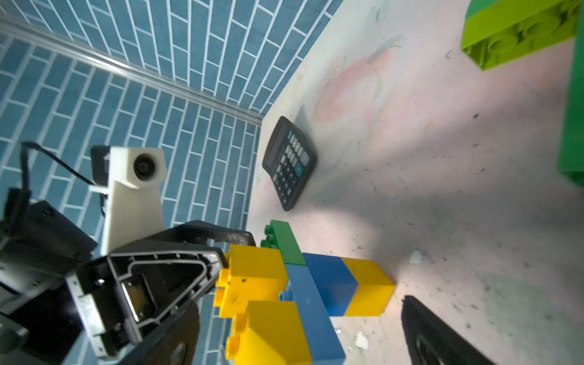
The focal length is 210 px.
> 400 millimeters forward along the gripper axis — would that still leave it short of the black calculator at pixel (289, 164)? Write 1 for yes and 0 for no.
0
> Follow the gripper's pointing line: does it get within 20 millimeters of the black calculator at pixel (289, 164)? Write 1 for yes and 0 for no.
0
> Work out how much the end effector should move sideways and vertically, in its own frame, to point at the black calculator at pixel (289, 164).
left: 14 millimeters, then down: 46 millimeters
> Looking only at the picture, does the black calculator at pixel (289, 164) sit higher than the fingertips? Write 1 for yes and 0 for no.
1
